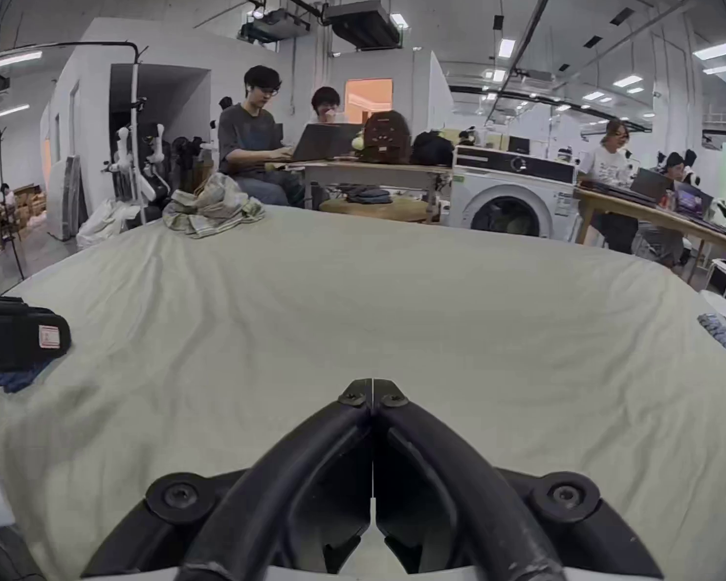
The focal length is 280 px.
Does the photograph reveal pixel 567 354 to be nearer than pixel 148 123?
Yes

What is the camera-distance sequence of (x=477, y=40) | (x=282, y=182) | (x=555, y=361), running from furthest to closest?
(x=477, y=40)
(x=282, y=182)
(x=555, y=361)

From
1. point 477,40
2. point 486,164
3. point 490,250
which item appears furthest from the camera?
point 477,40

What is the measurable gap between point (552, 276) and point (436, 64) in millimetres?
6707

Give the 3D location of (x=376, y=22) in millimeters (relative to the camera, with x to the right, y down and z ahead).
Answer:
(197, -4756, 3381)

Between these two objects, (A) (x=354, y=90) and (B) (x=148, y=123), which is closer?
(B) (x=148, y=123)

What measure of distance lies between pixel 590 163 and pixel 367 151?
1778 millimetres

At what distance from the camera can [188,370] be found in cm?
29.7

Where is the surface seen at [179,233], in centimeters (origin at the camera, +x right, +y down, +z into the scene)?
(-57.7, -16.5, 73.6)

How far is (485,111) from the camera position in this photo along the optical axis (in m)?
5.919

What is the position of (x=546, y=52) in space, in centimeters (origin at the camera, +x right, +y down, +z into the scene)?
(492.1, -620.4, 438.0)

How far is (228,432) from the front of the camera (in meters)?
0.236

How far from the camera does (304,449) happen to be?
6.6 cm

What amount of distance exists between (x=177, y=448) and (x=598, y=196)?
152.4 centimetres

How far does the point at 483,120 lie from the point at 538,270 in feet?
25.006

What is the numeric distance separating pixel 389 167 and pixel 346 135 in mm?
488

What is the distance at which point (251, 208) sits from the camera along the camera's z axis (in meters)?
0.849

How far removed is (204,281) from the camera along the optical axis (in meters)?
0.488

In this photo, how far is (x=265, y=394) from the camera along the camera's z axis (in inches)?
11.18

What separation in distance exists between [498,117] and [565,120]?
1928 mm

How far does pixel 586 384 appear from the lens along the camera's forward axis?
10.64 inches

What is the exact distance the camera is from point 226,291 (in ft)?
1.524

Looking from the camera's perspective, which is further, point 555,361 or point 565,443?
point 555,361
